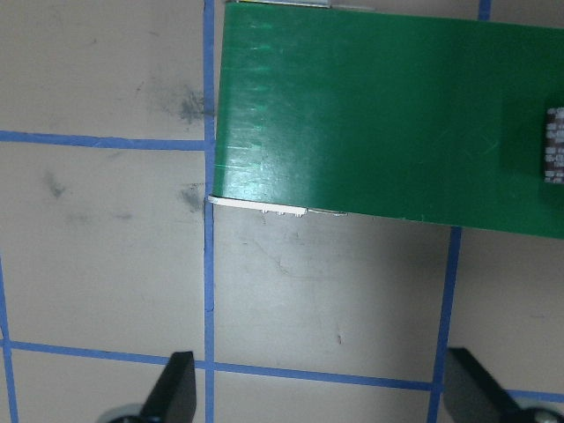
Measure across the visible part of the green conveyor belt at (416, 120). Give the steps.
True size: about 24.8 cm
Endpoints: (219, 104), (544, 131)
Size in pixels = sqrt((544 - 219)^2 + (131 - 104)^2) = 326 px
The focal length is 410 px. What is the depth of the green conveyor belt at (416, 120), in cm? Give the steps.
Distance = focal length * true size / size in pixels = 410 * 24.8 / 326 = 31.2 cm
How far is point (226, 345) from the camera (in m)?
0.438
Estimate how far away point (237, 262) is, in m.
0.418
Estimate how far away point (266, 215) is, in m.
0.405
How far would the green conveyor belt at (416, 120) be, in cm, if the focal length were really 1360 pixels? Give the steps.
Distance = focal length * true size / size in pixels = 1360 * 24.8 / 326 = 103.5 cm
